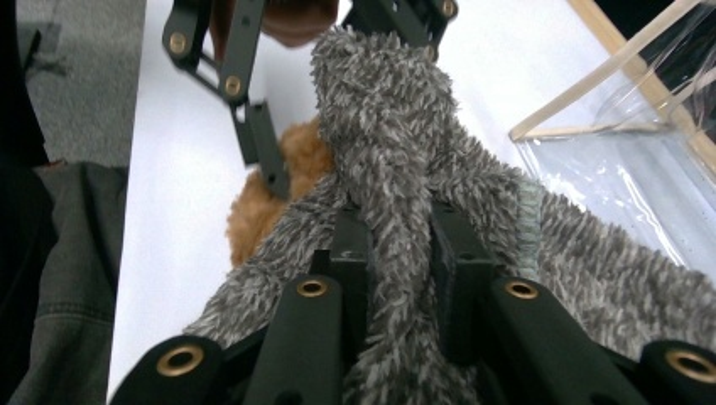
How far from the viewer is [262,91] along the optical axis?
0.297m

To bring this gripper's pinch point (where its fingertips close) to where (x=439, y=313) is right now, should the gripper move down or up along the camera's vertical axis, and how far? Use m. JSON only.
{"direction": "down", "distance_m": 0.018}

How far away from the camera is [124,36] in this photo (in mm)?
1213

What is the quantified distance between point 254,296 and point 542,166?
30.3 centimetres

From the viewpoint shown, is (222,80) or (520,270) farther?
(222,80)

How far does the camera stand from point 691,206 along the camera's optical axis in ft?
1.087

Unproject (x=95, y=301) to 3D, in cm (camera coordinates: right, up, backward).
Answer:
(-20.4, -7.7, -28.3)

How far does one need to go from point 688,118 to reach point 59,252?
0.584 metres

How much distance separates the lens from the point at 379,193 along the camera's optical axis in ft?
0.294

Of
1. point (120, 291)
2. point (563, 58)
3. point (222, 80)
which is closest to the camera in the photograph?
point (222, 80)

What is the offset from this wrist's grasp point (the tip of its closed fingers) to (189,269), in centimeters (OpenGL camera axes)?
(-10.7, -3.3, -10.3)

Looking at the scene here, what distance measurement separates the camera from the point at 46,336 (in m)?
0.251

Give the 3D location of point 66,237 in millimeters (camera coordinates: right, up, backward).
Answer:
(-236, -28, -296)

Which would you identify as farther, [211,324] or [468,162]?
[468,162]

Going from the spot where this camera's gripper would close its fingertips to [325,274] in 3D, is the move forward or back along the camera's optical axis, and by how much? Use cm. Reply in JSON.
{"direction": "back", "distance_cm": 3.1}

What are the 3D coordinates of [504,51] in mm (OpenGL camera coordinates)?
(160, 165, -399)

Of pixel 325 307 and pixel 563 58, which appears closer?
pixel 325 307

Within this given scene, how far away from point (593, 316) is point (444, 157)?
59 mm

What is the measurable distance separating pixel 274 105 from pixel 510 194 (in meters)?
0.236

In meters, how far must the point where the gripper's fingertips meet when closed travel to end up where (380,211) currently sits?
0.025

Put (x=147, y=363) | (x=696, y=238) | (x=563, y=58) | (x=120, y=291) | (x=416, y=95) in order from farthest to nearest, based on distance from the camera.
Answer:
1. (x=563, y=58)
2. (x=696, y=238)
3. (x=120, y=291)
4. (x=416, y=95)
5. (x=147, y=363)

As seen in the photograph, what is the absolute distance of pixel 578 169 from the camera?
326 millimetres

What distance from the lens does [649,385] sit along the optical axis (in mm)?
53

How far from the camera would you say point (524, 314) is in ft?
0.200

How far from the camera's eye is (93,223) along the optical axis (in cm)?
31.7

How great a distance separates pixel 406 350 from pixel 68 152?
3.889ft

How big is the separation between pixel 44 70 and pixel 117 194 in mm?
1075
